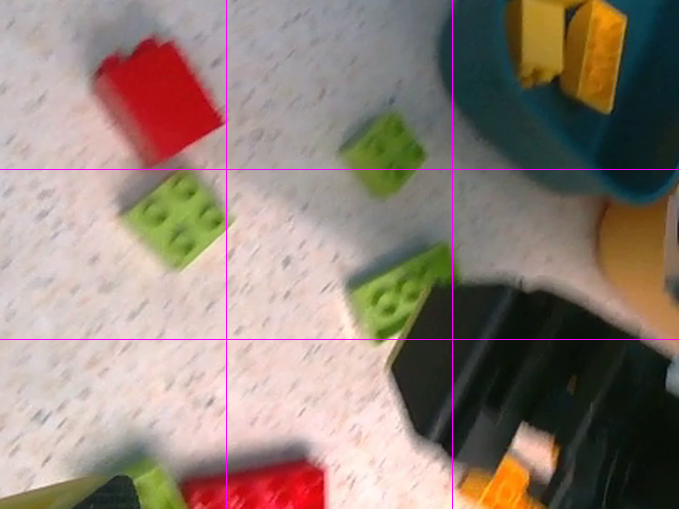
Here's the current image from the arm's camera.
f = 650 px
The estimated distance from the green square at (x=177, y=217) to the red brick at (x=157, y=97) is 2 inches.
